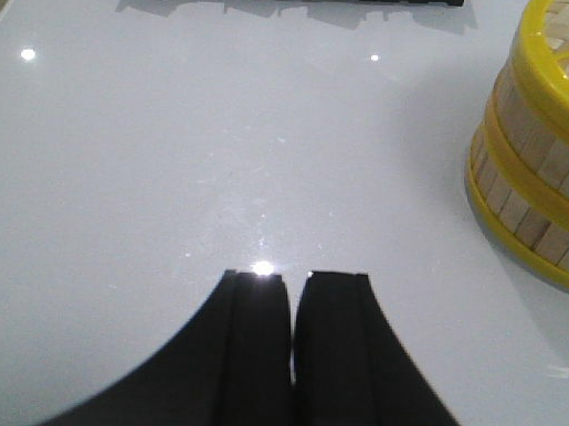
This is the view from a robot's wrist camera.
* **the point at column 308, row 389 distance from viewpoint (centimeters):** 8
* **farther one between the point at column 336, row 240 and the point at column 165, row 91:** point at column 165, row 91
* **Euclidean the point at column 101, row 275–the point at column 48, row 336 (centimeters):** 5
* **camera depth of the point at column 101, row 275 (centimeters):** 40
* **distance camera to the point at column 59, row 139 (centimeters):** 49
* **the point at column 150, row 161 depth value (centimeters):** 47
